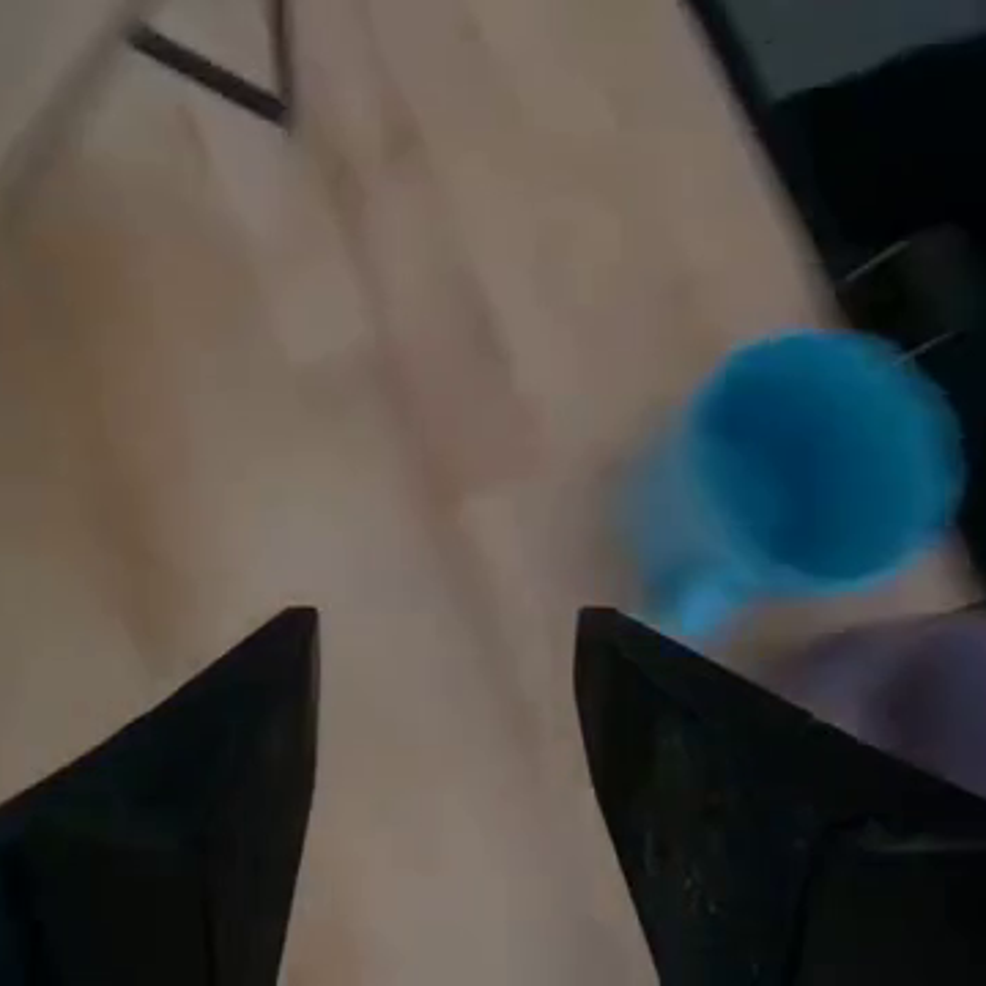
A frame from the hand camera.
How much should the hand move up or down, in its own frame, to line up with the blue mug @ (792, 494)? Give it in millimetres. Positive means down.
+65
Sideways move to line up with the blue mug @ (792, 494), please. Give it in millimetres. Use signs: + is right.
+156
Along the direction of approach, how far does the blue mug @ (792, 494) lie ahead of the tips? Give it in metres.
0.243
